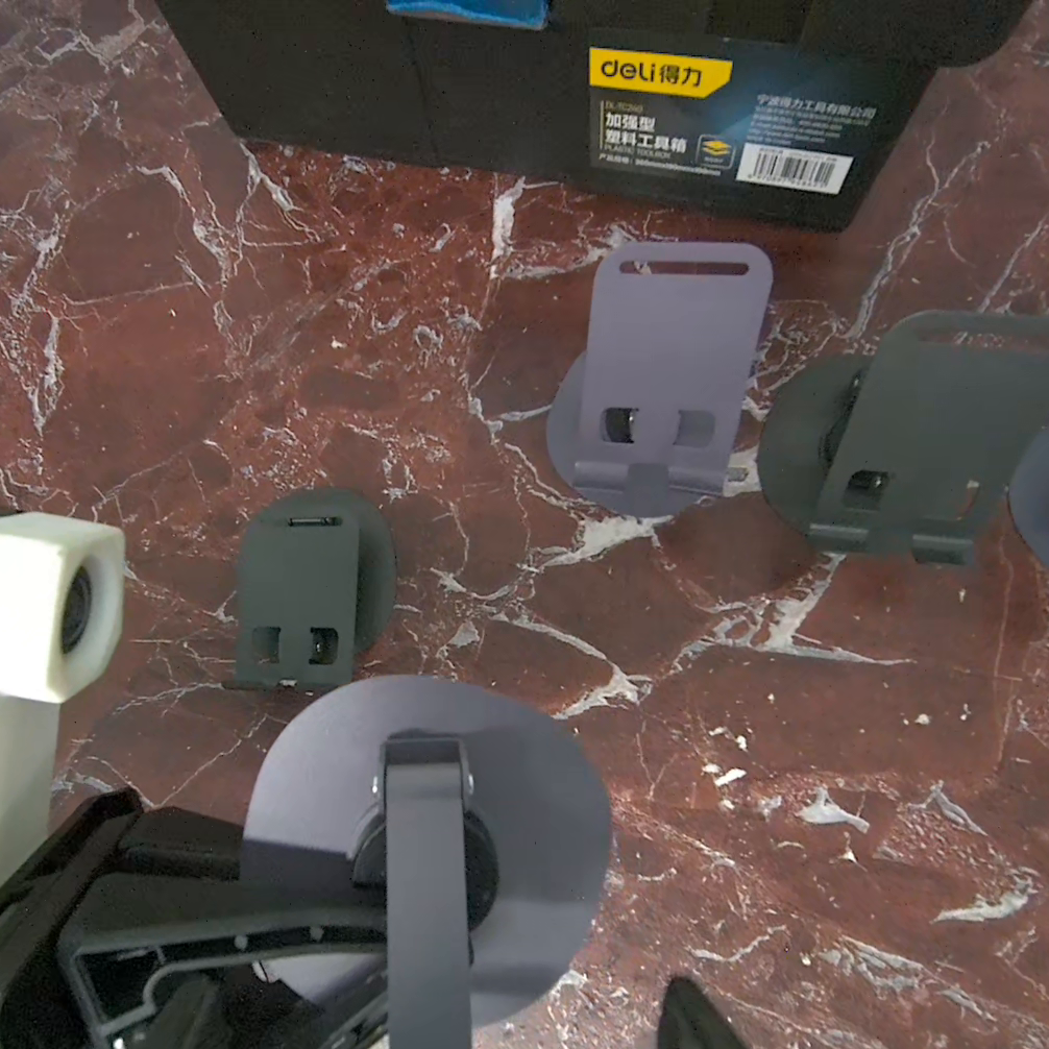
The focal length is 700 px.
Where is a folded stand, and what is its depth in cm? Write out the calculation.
Position in the image: (307, 586)
Endpoints: (236, 586), (395, 593)
Span in the image = sqrt((395 - 236)^2 + (593 - 586)^2) = 159 px
Real span: about 7.5 cm
Depth = focal length * real span / span in the image = 700 * 7.5 / 159 = 33.0 cm
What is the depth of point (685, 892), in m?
0.291
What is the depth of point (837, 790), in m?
0.286
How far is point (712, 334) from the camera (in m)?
0.248
